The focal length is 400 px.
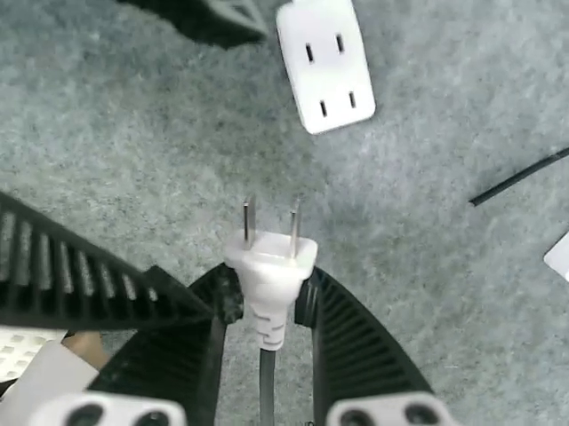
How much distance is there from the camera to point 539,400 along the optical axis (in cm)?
24.7

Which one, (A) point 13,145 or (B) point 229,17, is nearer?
(B) point 229,17

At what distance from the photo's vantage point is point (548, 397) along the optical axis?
0.809 feet

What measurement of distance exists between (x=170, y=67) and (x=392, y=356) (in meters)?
0.138

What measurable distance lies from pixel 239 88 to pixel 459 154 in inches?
4.06

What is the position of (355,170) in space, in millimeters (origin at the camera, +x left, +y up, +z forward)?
(-29, 20, 185)

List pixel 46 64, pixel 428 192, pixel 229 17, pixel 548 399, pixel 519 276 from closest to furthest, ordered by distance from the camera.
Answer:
pixel 229 17 < pixel 46 64 < pixel 428 192 < pixel 519 276 < pixel 548 399

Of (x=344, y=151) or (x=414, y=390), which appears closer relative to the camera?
(x=414, y=390)

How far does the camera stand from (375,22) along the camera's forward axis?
6.35 inches

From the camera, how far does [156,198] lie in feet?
0.605

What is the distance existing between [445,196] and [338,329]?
0.116 meters

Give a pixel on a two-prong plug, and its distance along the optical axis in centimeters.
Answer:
(268,261), 11.4 centimeters

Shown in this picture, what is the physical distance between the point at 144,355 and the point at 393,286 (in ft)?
0.488

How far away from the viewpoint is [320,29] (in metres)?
0.144

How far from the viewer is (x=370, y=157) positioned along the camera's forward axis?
0.183 meters

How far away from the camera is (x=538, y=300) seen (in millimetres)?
218

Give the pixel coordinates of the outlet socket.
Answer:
(324,65)

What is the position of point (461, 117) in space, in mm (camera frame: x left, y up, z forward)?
(-75, 42, 177)

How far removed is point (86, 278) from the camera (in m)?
0.077
